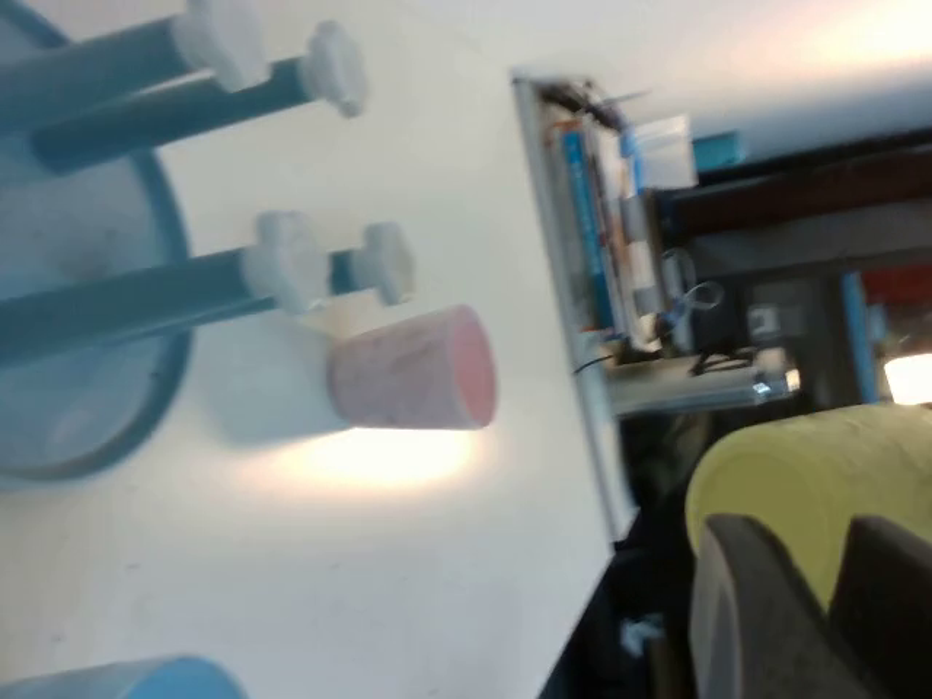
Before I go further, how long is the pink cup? roughly 4.2in
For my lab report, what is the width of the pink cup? roughly 2.6in
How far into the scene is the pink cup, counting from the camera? roughly 20.2in
